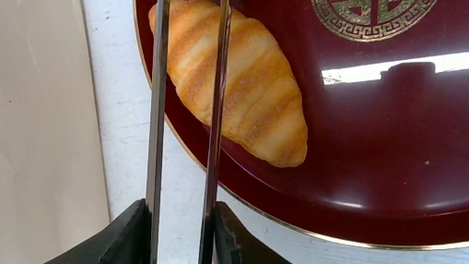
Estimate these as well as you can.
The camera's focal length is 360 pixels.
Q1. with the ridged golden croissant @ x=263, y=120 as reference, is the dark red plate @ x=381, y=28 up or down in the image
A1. up

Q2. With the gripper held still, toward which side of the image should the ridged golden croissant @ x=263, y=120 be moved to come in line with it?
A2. left

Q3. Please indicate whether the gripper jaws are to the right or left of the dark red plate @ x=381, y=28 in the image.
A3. left

